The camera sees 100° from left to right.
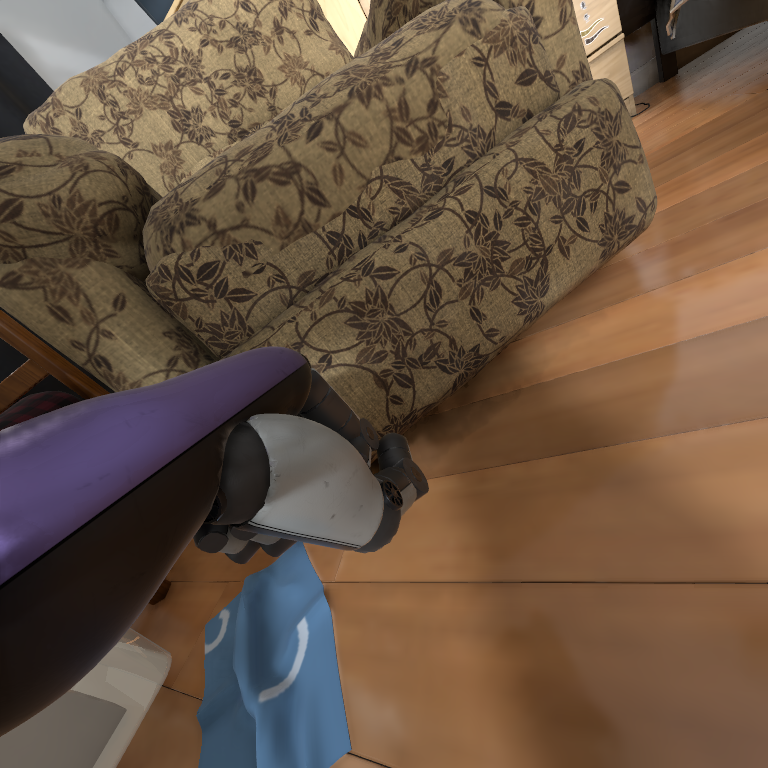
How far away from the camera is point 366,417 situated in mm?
417

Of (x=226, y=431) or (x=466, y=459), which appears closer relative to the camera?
(x=226, y=431)

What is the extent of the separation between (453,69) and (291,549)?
0.71 meters

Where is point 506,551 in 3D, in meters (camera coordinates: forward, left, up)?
(0.338, -0.129, -0.176)

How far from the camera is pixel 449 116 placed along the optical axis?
40.6cm

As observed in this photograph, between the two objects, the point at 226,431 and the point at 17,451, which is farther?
the point at 226,431

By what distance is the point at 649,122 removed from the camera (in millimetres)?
1129

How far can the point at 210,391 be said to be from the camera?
0.12 metres

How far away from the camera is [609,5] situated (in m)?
1.12

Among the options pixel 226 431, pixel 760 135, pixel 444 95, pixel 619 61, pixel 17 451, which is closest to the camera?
pixel 17 451

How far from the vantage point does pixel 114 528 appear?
74 millimetres

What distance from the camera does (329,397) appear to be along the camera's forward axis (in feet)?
0.74

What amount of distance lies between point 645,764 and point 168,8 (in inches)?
96.64

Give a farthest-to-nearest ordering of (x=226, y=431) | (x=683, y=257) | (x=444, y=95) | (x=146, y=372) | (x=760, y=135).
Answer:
(x=760, y=135)
(x=683, y=257)
(x=146, y=372)
(x=444, y=95)
(x=226, y=431)

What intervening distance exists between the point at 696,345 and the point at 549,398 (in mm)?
173

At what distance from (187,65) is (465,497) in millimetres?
1130

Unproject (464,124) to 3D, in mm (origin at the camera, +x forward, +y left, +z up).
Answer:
(413, -104, 334)

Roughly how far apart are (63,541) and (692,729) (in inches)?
13.44

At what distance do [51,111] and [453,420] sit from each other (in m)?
1.14

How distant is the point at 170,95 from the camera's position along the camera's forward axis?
761 mm

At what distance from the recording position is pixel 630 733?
21.0 centimetres

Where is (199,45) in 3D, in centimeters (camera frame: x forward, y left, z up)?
(76.6, 44.1, 80.8)
